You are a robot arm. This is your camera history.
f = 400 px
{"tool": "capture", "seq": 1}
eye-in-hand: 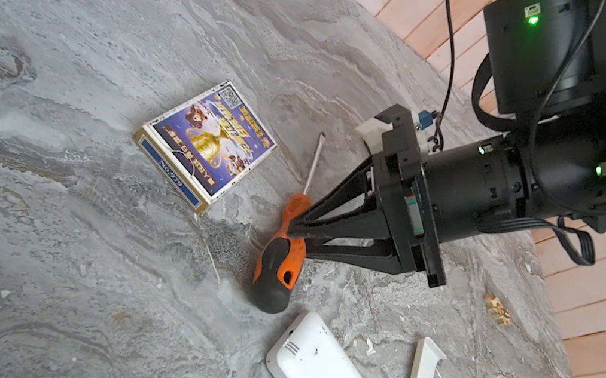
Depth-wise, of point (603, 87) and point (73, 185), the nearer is point (603, 87).
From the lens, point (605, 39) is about 0.20 meters away.
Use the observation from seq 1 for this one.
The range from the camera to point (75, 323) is 0.21 meters.
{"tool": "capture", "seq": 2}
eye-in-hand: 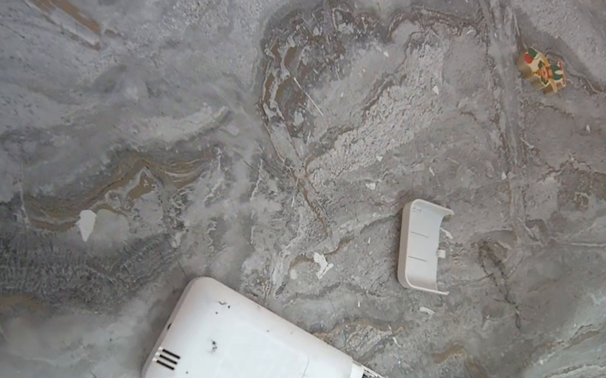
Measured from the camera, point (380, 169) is 0.26 meters away.
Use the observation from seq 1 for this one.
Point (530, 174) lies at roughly 0.23 meters from the camera.
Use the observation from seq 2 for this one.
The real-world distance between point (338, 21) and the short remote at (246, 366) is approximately 0.21 meters.
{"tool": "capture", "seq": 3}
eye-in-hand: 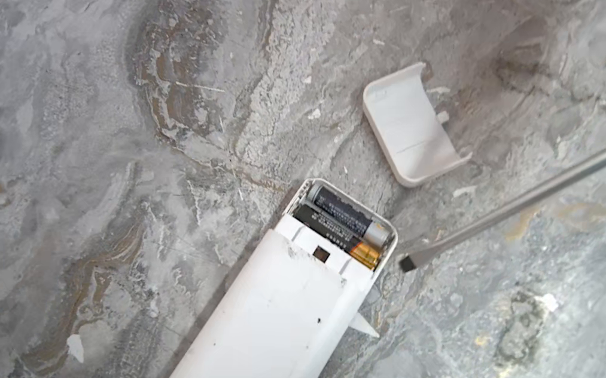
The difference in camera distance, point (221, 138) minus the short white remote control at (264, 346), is 0.05 meters.
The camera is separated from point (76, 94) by 0.23 meters.
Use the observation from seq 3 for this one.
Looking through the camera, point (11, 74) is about 0.24 meters away.
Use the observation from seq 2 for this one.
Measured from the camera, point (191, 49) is 0.23 meters away.
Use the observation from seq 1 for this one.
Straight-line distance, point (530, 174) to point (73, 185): 0.26 meters.
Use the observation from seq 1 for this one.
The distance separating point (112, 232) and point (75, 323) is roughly 0.05 meters.
